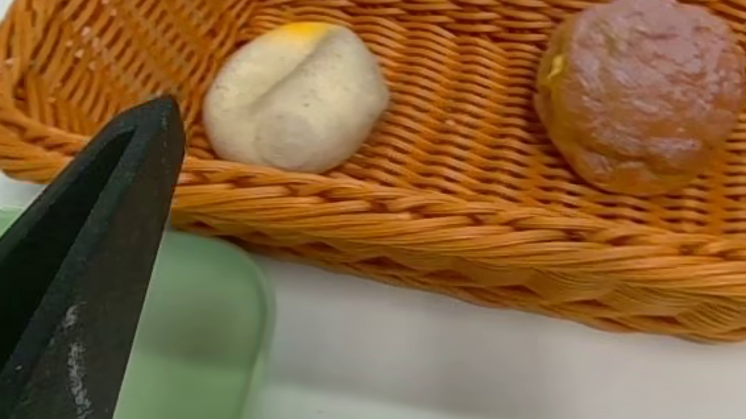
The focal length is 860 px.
Does a 10 cm opening suffice to grasp the brown bun across its width? Answer yes or no.
Yes
What's the camera's distance to the brown bun? Tell me briefly.
Looks like 29.0 cm.
